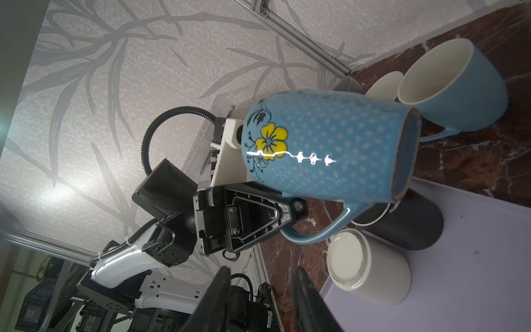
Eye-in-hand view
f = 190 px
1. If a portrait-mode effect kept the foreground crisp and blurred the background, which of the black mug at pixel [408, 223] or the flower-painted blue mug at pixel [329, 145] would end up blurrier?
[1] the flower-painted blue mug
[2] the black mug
[2] the black mug
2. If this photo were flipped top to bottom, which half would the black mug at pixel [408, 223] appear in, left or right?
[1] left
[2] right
[2] right
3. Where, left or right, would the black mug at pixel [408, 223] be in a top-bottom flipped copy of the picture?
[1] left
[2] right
[2] right
